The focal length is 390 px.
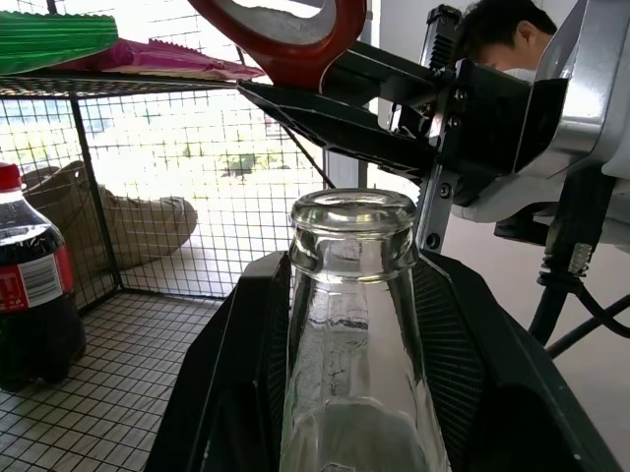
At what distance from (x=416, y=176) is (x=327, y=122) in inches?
1.64

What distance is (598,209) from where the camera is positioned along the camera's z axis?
11.2cm

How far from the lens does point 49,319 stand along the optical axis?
26.3 cm

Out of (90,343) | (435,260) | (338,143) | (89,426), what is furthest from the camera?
(90,343)

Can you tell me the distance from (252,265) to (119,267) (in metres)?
0.39

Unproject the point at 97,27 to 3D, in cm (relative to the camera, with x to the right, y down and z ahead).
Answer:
(-7.8, -7.4, 13.7)

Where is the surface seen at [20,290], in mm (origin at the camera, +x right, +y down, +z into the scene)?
(-189, 35, 245)

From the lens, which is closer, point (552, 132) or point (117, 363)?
point (552, 132)

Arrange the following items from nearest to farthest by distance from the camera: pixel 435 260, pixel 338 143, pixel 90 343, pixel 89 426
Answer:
pixel 435 260 < pixel 338 143 < pixel 89 426 < pixel 90 343

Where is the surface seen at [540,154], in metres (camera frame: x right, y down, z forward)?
(0.065, -0.023, 0.112)

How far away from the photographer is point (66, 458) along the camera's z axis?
0.714ft

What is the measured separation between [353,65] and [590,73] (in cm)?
7.0

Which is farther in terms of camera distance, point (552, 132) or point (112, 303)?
point (112, 303)

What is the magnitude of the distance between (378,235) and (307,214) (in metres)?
0.02

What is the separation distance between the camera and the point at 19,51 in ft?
0.39

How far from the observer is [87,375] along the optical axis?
11.31 inches

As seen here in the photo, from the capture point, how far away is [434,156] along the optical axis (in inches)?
5.33

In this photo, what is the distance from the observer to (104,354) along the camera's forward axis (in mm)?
310

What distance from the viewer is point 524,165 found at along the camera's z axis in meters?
0.12

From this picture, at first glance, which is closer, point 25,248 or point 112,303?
point 25,248

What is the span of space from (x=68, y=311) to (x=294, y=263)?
0.869 ft

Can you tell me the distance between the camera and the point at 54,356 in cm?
27.1

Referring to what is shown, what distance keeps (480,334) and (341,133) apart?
0.08 meters
